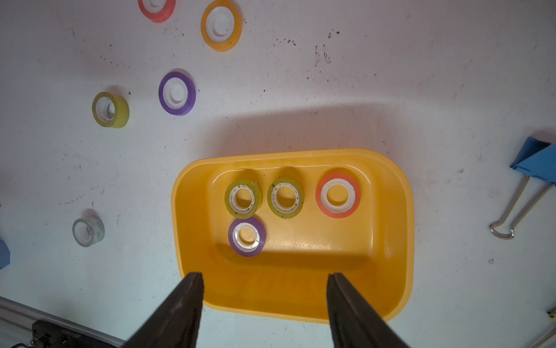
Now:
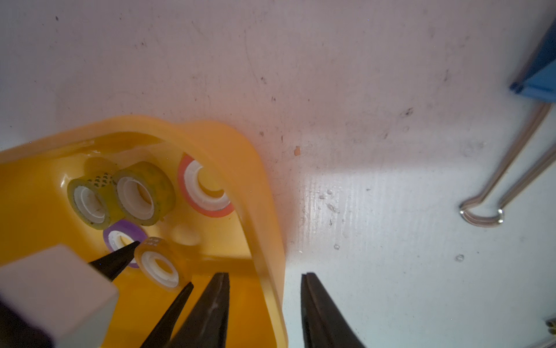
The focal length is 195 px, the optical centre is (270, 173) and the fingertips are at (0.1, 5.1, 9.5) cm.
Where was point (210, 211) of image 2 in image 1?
[333, 213]
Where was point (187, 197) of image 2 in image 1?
[319, 202]
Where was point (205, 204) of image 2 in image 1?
[329, 208]
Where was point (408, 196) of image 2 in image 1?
[460, 217]
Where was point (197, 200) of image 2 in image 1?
[324, 205]
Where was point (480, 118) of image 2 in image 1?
[497, 179]
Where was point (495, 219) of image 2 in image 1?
[510, 235]
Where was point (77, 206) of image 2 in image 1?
[229, 199]
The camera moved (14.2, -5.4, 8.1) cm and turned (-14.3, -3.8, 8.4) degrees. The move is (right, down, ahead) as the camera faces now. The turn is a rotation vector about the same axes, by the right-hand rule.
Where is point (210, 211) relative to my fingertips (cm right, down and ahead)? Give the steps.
In image 1: (333, 213)
Lens distortion: small
Without the rotation = (333, 213) rotated by (14.3, 3.8, -8.4) degrees = (348, 154)
Disparity in x = 348 − 210 = 138 px
Pixels from centre = 348 − 270 = 78 px
Depth = (focal length × move right − pixels from centre × move ahead) / disparity = (195 × 14.2 − 78 × 8.1) / 138 = (2769 − 631.8) / 138 = 2137.2 / 138 = 15.5 cm
Right of the camera ≈ -4.8 cm
Down from the camera ≈ 2.8 cm
From the fingertips = (right, down, depth) − fingertips = (-4.8, 2.8, 15.5) − (0.1, 5.1, 9.5) = (-4.9, -2.3, 6.0) cm
Would the fingertips close on that exact spot? no
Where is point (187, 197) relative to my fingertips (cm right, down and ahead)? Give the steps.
In image 1: (319, 202)
Lens distortion: small
Without the rotation = (319, 202) rotated by (14.3, 3.8, -8.4) degrees = (333, 145)
Disparity in x = 333 − 187 = 146 px
Pixels from centre = 333 − 270 = 63 px
Depth = (focal length × move right − pixels from centre × move ahead) / disparity = (195 × 14.2 − 63 × 8.1) / 146 = (2769 − 510.3) / 146 = 2258.7 / 146 = 15.5 cm
Right of the camera ≈ -6.7 cm
Down from the camera ≈ 1.7 cm
From the fingertips = (right, down, depth) − fingertips = (-6.7, 1.7, 15.5) − (0.1, 5.1, 9.5) = (-6.8, -3.4, 6.0) cm
Would the fingertips close on that exact spot? no
